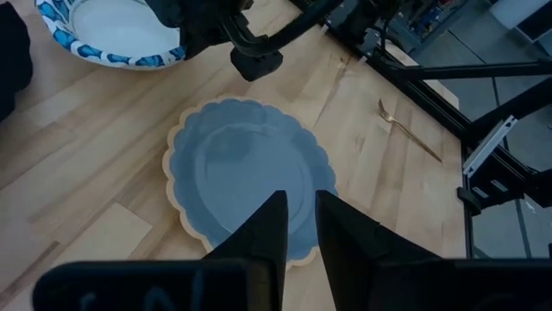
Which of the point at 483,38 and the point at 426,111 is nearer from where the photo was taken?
the point at 426,111

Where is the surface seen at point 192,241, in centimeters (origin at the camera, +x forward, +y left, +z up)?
(27.7, 8.5, -8.3)

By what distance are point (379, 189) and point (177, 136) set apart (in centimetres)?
31.3

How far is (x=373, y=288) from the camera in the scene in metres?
0.060

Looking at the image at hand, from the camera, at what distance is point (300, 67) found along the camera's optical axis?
505 millimetres

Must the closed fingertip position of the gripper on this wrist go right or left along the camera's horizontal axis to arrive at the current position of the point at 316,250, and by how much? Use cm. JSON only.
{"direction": "right", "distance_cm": 3.6}

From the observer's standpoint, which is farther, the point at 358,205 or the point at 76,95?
the point at 358,205

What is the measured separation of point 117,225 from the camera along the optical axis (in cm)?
25.3

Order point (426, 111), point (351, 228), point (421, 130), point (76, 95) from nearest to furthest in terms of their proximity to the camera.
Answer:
point (351, 228) → point (76, 95) → point (421, 130) → point (426, 111)

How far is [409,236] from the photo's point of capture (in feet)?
1.395

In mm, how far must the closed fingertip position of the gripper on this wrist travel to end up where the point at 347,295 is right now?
40

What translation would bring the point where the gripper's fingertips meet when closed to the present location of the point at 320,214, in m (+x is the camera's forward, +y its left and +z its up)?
(-0.012, -0.005, -0.001)

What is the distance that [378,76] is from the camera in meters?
0.629

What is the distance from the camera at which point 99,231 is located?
244mm

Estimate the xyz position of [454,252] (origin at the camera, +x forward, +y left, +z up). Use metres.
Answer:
(0.457, -0.291, -0.156)

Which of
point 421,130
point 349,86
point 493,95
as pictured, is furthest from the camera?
point 493,95

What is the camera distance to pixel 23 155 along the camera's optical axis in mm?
245

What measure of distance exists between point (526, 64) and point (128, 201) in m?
0.700

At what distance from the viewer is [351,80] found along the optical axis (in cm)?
56.6

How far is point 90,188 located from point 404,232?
1.357 ft

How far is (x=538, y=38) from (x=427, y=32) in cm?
262.6

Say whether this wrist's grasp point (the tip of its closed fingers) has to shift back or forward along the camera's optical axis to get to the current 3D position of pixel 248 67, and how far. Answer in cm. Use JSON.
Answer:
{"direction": "forward", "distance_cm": 16.2}

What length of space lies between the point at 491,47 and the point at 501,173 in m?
4.505

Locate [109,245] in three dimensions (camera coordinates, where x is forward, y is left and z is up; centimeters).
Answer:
(24.2, 14.7, -7.7)

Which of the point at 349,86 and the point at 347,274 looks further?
the point at 349,86

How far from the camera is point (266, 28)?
516 mm

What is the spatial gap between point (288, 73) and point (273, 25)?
0.403ft
